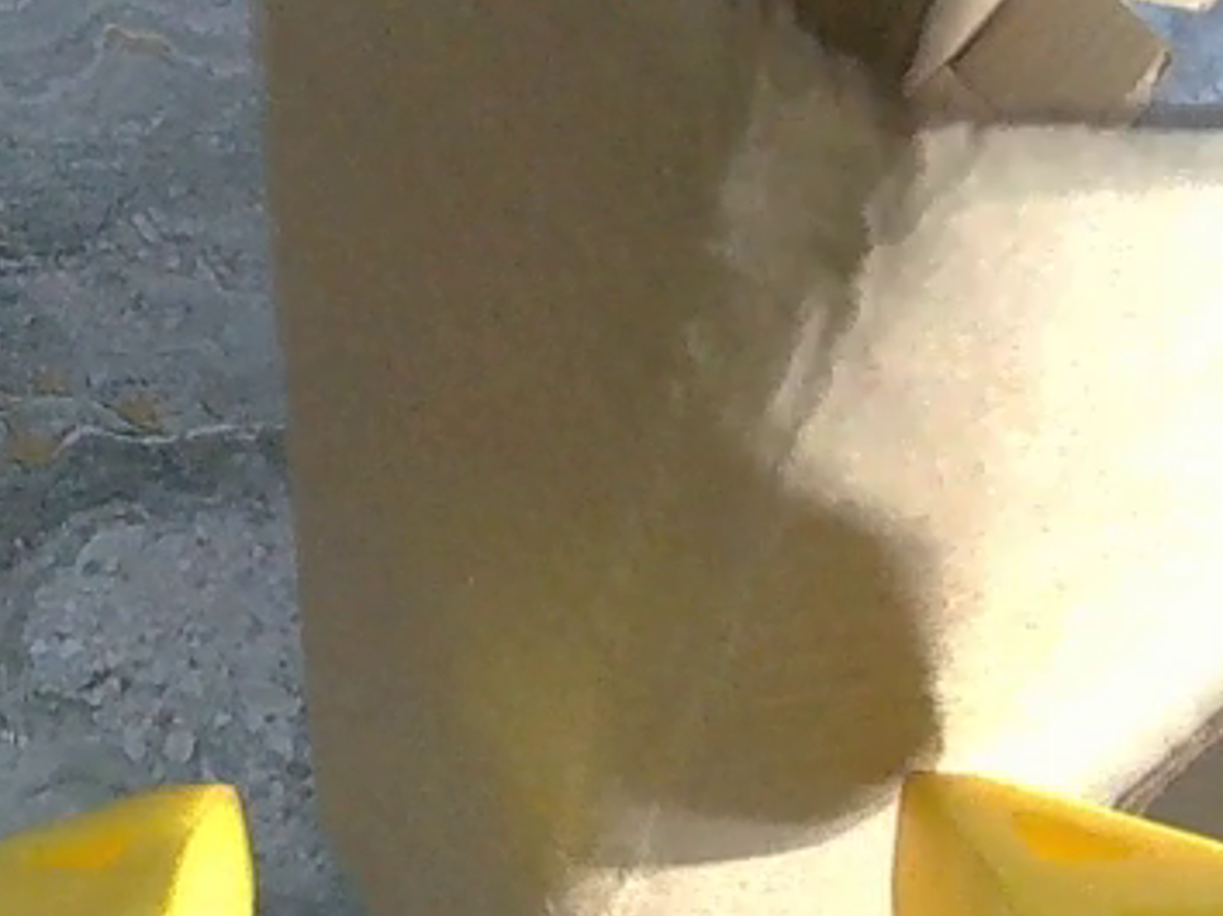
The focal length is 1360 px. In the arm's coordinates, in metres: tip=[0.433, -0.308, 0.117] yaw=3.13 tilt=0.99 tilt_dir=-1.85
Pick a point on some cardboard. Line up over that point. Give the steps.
Cardboard: at (792, 426)
Spot straight below the gripper: (564, 854)
Error right in the picture ~ -0.005 m, after correcting for the viewing angle (in raw pixels, the point is right of the landing spot)
Error up in the picture ~ 0.013 m
Picture right, in the arm's axes = (cos(yaw), sin(yaw)) = (cos(3.13), sin(3.13)) = (-1.000, 0.012)
Picture up, in the arm's axes = (-sin(yaw), cos(yaw)) = (-0.012, -1.000)
Move = error right * picture right + error up * picture up = -0.005 * (-1.000, 0.012) + 0.013 * (-0.012, -1.000) = (0.005, -0.013) m
Target = tip + move = (0.433, -0.308) + (0.005, -0.013) = (0.438, -0.321) m
Distance to move = sqrt(0.005**2 + (-0.013)**2) = 0.014 m
Lined up before moving (within 0.02 m)? 0.014 < 0.02, so yes
